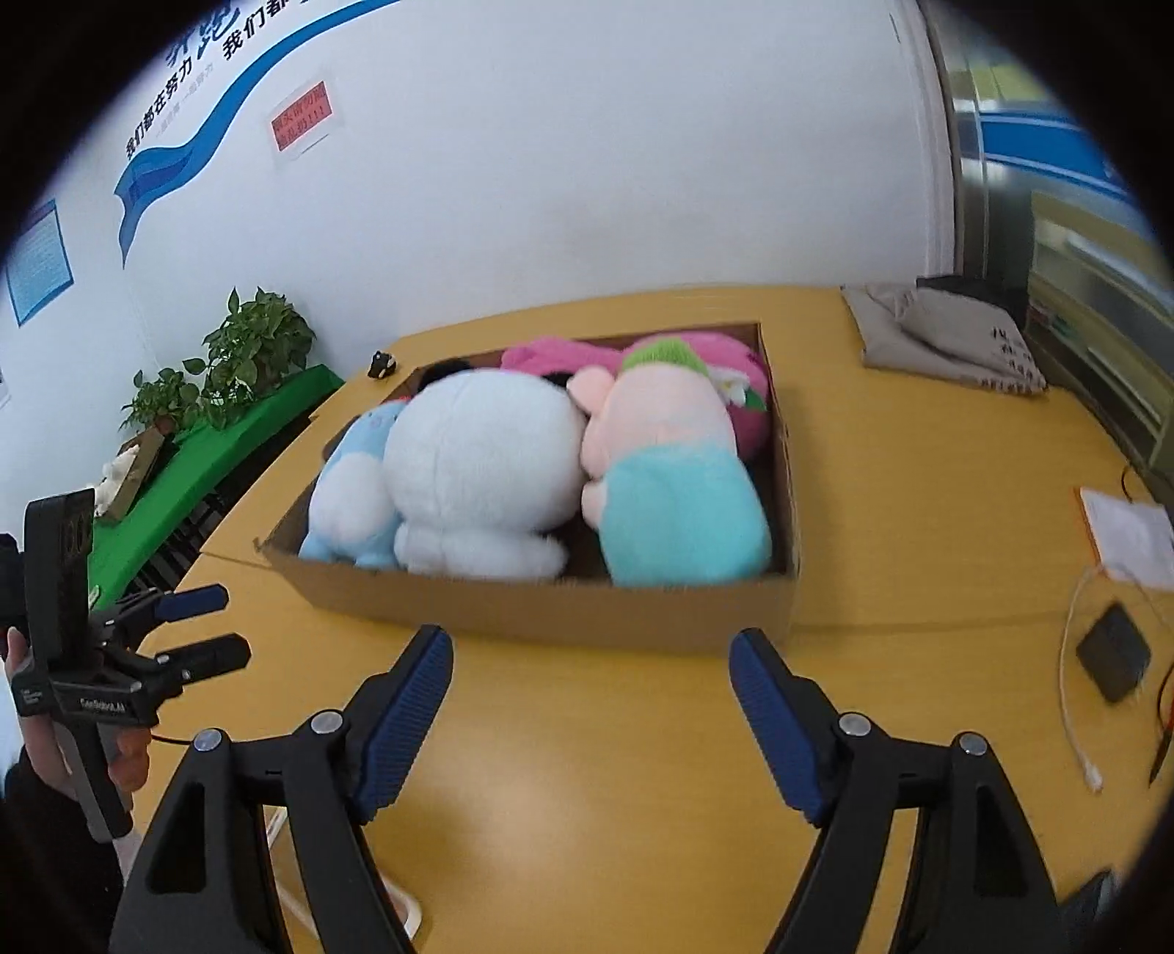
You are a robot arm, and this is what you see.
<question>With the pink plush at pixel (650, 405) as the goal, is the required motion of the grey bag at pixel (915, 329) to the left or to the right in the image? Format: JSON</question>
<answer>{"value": "left"}</answer>
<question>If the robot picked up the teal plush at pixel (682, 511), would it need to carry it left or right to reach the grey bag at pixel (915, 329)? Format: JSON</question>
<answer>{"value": "right"}</answer>
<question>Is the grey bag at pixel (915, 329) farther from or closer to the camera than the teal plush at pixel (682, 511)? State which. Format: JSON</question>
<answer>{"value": "farther"}</answer>
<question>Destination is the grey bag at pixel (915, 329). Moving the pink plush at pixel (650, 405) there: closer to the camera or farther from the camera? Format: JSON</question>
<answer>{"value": "farther"}</answer>
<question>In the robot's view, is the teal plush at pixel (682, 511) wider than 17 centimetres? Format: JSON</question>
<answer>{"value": false}</answer>
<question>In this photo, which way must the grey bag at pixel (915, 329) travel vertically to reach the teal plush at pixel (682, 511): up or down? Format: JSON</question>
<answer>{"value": "down"}</answer>
